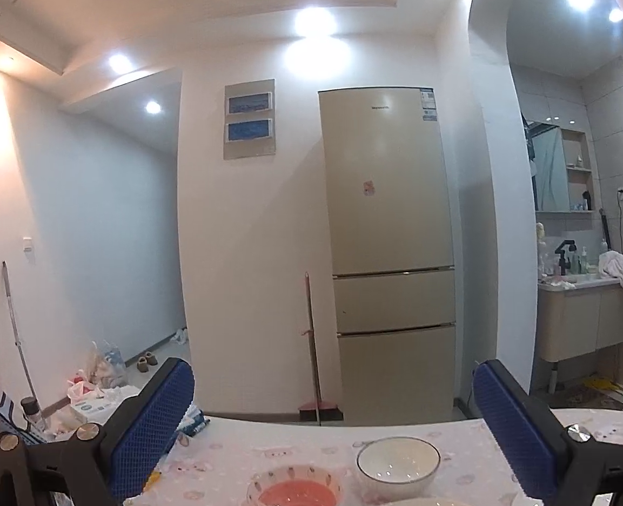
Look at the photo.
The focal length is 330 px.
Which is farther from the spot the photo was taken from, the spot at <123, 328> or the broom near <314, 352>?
The spot at <123, 328>
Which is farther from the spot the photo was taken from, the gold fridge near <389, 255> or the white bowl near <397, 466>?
The gold fridge
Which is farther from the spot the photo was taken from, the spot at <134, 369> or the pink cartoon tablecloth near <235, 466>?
The spot at <134, 369>
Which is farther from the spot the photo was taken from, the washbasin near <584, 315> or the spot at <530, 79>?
The spot at <530, 79>
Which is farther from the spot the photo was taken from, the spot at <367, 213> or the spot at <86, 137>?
The spot at <86, 137>
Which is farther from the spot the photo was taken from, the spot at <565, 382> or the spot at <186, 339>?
The spot at <186, 339>
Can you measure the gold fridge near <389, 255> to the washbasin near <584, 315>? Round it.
118cm
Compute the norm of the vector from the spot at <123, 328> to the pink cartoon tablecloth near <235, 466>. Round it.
300cm
